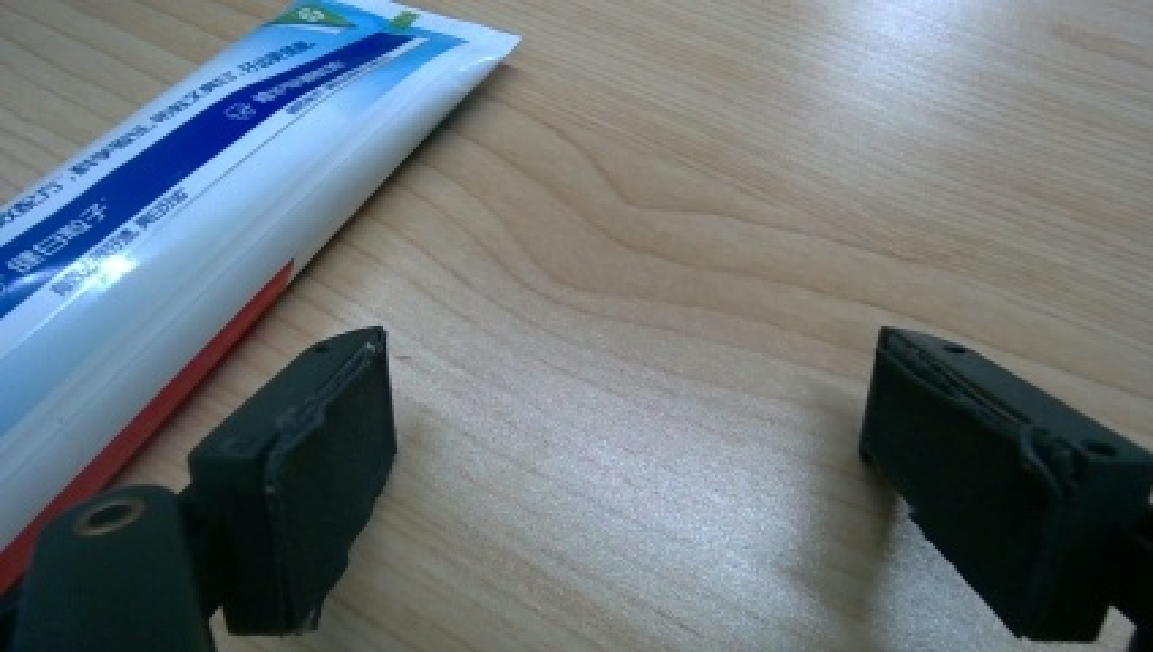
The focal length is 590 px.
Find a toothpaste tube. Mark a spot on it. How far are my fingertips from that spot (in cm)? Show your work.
Where the fingertips would meet: pixel (622, 360), depth ≈ 11.2 cm
Toothpaste tube: pixel (161, 237), depth ≈ 9.3 cm
Ahead = object depth − fingertip depth = 9.3 − 11.2 = -1.9 cm
Right of the fingertips ≈ -7.4 cm
Down from the fingertips ≈ -2.0 cm
Total distance = √(ahead² + right² + down²) = √((-1.9)² + (-7.4)² + (-2.0)²) = 7.9 cm
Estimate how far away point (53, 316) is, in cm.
8.4
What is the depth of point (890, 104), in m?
0.14
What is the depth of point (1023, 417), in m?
0.06
